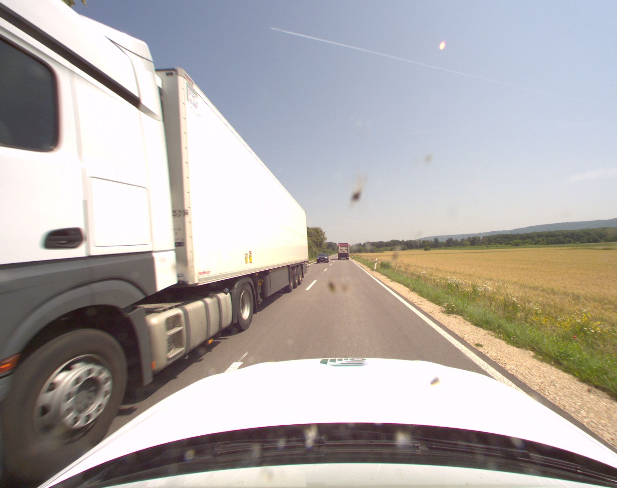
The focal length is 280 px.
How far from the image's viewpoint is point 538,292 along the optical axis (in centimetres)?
886

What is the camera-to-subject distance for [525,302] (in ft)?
22.8

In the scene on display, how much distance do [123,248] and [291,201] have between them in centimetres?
953

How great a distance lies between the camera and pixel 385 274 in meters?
19.2

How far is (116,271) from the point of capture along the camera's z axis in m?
2.75

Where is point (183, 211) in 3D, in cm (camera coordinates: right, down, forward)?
(-161, -42, 395)

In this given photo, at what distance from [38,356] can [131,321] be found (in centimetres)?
61

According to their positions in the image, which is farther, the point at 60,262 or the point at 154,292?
the point at 154,292

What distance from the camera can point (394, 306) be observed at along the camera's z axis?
7.69 meters

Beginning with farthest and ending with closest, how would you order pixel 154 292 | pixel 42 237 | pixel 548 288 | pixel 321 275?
pixel 321 275 → pixel 548 288 → pixel 154 292 → pixel 42 237

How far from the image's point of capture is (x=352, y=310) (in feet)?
24.7

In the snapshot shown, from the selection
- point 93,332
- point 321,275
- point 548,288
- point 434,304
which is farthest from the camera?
point 321,275

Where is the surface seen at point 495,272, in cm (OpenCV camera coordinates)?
(1166, 174, 1636)

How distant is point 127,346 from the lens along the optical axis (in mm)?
2778

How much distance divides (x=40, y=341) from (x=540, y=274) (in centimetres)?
1912

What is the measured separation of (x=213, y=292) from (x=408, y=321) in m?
3.98

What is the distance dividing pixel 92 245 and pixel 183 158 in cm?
191

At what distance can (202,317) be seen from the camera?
14.0 feet

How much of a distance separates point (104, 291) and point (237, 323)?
3040 millimetres

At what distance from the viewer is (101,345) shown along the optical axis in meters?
2.51

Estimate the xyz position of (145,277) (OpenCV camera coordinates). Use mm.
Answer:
(-1638, 341, 3088)
